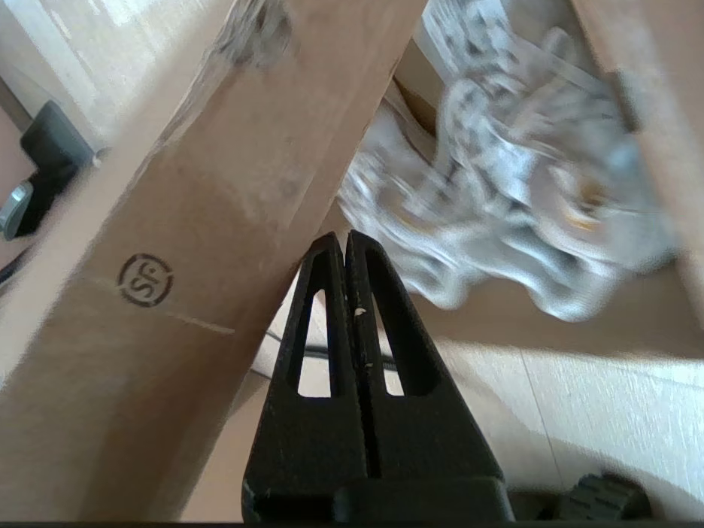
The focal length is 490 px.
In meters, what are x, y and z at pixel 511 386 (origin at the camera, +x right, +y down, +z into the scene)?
(0.194, 0.151, 0.620)

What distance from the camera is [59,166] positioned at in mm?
1148

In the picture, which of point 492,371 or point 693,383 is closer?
point 693,383

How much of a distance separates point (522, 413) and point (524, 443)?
2.81 inches

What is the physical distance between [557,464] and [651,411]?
0.211 meters

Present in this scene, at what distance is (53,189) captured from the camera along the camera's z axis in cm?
117.5

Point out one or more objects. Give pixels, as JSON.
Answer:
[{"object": "lid", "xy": [181, 217]}, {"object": "shoes", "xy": [496, 195]}]

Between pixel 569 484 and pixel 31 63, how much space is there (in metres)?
1.223

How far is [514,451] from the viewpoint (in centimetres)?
71.7

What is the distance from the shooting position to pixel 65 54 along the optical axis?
80.5 cm

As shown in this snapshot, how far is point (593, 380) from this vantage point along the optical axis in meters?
0.517

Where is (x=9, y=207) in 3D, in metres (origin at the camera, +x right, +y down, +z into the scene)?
(-0.881, -0.146, 1.161)

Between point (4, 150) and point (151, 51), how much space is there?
2.795 ft

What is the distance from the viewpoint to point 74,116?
3.228ft

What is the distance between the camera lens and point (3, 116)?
1.178 metres

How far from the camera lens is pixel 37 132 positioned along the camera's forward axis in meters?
1.119

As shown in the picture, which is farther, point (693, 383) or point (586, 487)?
point (586, 487)
